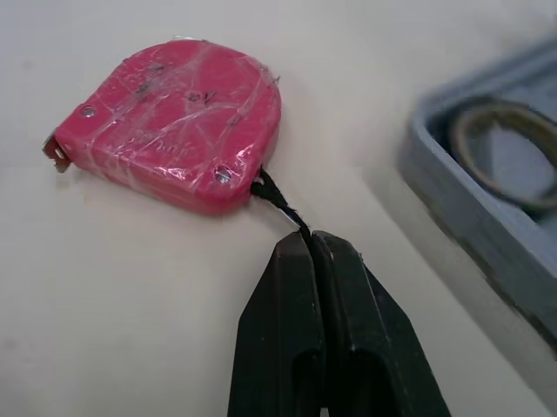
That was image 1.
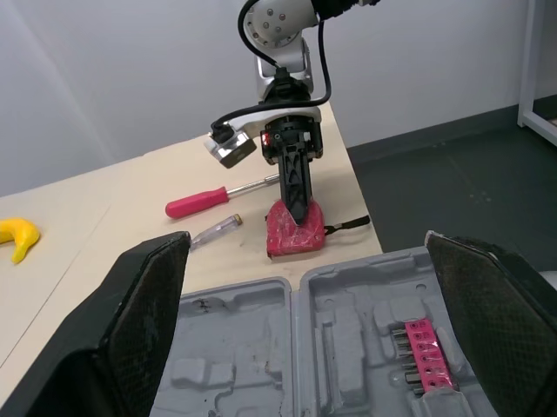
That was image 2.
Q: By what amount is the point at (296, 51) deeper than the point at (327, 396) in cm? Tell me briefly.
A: Approximately 12.9cm.
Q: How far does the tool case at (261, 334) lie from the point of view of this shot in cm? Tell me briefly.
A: I'd say 26.5cm.
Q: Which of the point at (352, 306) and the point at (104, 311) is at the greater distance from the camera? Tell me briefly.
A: That's the point at (352, 306).
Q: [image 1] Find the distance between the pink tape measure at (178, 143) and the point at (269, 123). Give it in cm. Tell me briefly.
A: I'd say 2.7cm.
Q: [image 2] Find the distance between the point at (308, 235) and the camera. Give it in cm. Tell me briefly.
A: 33.4cm or so.
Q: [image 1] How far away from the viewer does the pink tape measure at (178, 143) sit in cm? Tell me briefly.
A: 9.5cm, roughly.
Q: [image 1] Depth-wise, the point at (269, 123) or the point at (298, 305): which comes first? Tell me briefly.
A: The point at (298, 305), it seems.
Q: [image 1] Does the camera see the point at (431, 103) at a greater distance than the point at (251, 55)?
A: No
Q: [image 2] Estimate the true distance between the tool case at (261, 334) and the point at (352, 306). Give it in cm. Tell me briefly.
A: I get 7.4cm.
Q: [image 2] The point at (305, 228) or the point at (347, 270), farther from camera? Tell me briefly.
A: Probably the point at (305, 228).
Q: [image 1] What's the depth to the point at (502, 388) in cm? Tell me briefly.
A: About 8.7cm.
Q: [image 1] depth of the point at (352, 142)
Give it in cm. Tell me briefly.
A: 12.0cm.
